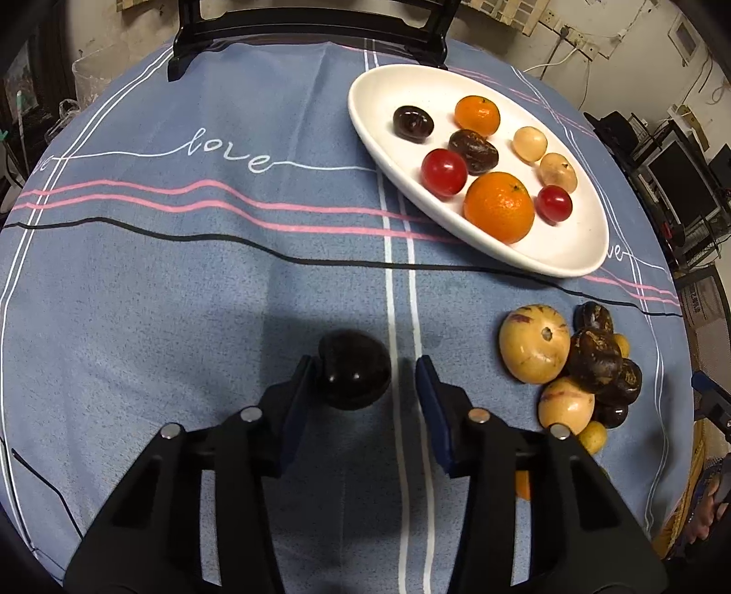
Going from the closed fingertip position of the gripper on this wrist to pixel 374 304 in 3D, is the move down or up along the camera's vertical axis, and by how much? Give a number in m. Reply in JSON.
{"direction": "up", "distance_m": 0.027}

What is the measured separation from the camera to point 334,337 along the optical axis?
4.50 inches

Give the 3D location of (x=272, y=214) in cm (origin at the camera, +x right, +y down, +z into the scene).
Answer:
(-5.3, -4.3, 15.0)

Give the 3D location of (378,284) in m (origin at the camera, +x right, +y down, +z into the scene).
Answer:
(0.007, -0.003, 0.149)

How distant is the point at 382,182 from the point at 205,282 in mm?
124

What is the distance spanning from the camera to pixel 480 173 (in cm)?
19.9

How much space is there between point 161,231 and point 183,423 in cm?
10.3

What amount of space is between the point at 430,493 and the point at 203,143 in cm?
25.3

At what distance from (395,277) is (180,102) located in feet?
0.833

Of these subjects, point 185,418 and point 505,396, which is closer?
point 185,418

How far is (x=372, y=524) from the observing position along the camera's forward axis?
3.79 inches

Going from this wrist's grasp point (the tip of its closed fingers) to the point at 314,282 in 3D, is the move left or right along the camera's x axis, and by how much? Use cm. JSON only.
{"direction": "left", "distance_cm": 2.6}

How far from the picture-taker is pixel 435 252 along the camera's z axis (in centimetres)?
16.2

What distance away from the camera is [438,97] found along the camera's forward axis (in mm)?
237

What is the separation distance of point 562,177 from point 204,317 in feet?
0.970

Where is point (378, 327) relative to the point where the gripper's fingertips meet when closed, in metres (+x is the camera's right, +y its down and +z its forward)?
(0.007, -0.016, 0.009)

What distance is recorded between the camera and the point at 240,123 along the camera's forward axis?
173 mm

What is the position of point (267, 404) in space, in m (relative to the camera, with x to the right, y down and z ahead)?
(-0.032, 0.037, 0.081)

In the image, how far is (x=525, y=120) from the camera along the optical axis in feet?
0.799

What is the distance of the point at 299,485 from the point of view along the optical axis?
9.9 centimetres

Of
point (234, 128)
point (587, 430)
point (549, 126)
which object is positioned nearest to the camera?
point (587, 430)

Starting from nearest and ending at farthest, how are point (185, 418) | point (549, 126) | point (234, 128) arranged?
point (185, 418) < point (234, 128) < point (549, 126)

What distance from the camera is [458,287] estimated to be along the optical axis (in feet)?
0.518

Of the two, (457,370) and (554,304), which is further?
(554,304)

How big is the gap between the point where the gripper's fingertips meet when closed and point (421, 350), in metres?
0.031

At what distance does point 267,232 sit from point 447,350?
0.380ft
